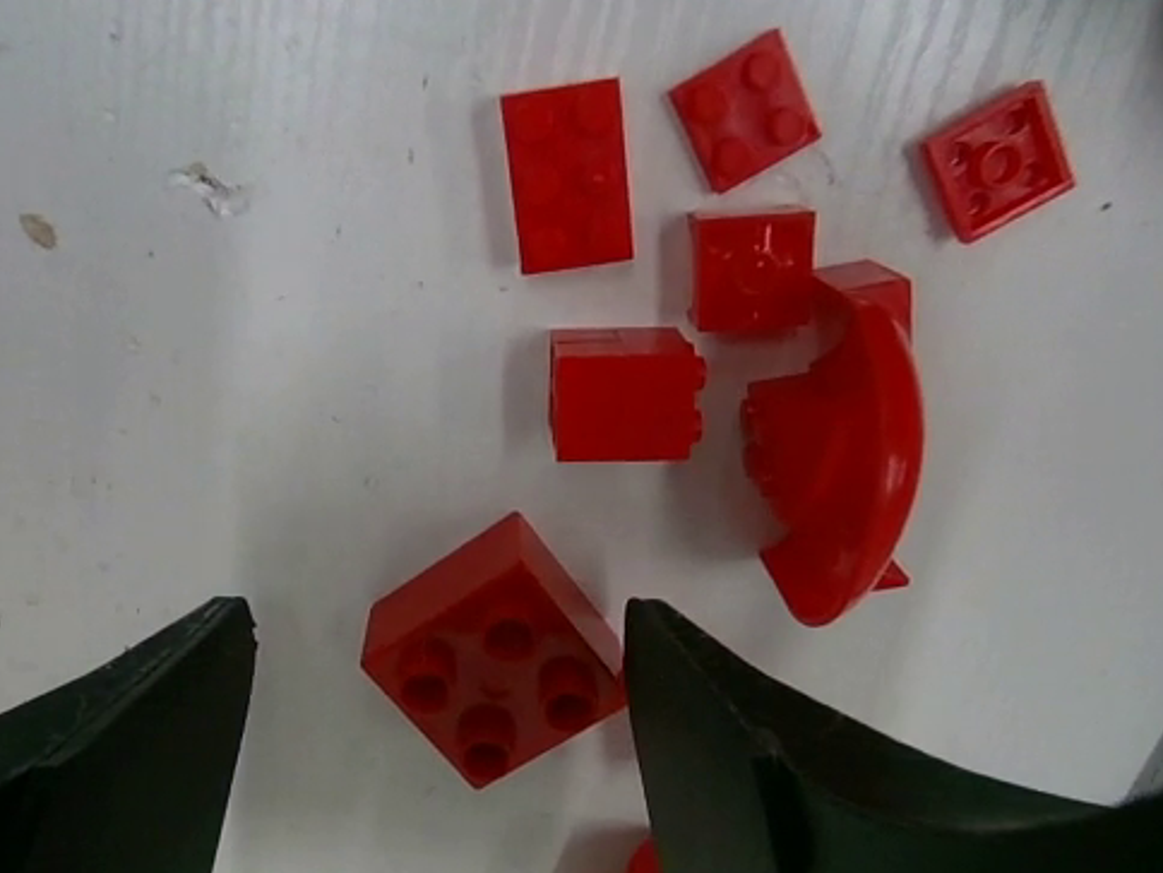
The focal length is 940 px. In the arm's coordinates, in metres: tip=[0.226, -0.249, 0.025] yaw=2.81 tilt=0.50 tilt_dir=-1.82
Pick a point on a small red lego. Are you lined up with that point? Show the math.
Small red lego: at (998, 164)
Going straight down, the gripper lands at: (431, 618)
Error right in the image ≈ 0.079 m
Error up in the image ≈ 0.068 m
Image right, in the arm's axes = (cos(yaw), sin(yaw)) = (cos(2.81), sin(2.81)) = (-0.946, 0.326)
Image up, in the arm's axes = (-sin(yaw), cos(yaw)) = (-0.326, -0.946)
Move = error right * image right + error up * image up = 0.079 * (-0.946, 0.326) + 0.068 * (-0.326, -0.946) = (-0.097, -0.039) m
Target = tip + move = (0.226, -0.249) + (-0.097, -0.039) = (0.129, -0.288) m
Length of the move = sqrt((-0.097)^2 + (-0.039)^2) = 0.105 m
Lined up (within 0.02 m)? 0.105 >= 0.02, so no
